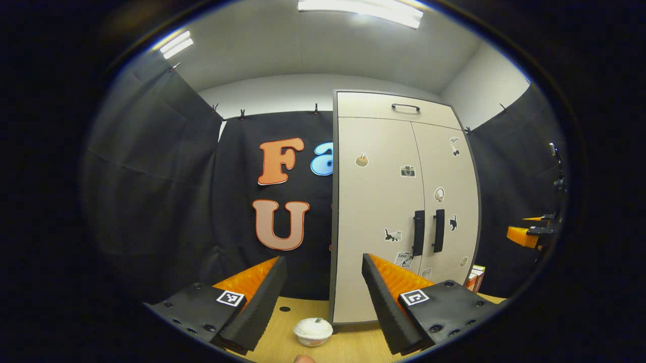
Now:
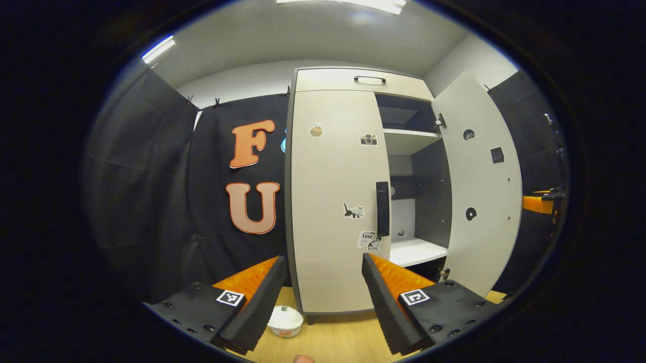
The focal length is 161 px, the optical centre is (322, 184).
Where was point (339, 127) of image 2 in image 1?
[382, 158]
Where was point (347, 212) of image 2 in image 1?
[387, 236]
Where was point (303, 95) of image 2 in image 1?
[346, 121]
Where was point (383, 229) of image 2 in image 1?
[417, 250]
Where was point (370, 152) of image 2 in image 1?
[409, 182]
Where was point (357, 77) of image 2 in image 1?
[394, 105]
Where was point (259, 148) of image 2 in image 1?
[288, 166]
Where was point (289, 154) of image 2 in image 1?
[336, 180]
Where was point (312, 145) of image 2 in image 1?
[358, 174]
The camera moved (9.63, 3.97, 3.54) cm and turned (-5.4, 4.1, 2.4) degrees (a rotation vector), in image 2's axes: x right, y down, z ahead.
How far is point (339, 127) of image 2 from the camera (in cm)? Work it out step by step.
Same point in image 1: (382, 158)
Lens distortion: too large to triangulate
Depth: about 42.4 cm
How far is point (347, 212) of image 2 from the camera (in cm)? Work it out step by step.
Same point in image 1: (387, 236)
Lens distortion: too large to triangulate
Depth: about 39.5 cm
